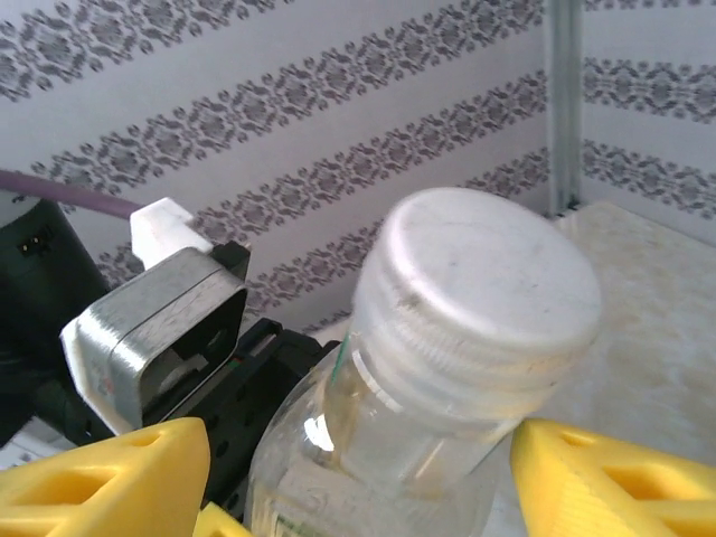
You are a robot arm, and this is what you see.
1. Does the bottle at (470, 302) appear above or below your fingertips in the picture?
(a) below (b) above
b
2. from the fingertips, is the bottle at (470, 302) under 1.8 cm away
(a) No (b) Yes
a
